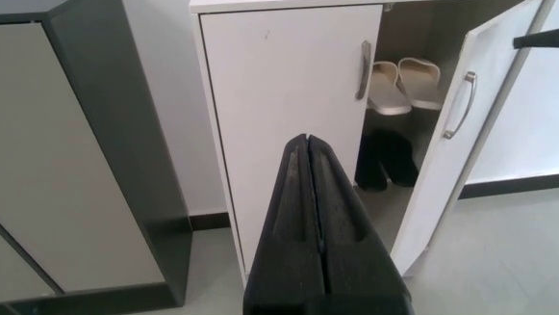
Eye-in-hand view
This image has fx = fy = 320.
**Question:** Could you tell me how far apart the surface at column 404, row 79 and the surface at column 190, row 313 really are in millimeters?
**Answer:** About 763mm apart.

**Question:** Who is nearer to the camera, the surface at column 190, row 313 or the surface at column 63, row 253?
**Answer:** That's the surface at column 63, row 253.

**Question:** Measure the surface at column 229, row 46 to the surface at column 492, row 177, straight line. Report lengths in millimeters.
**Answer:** They're about 1048mm apart.

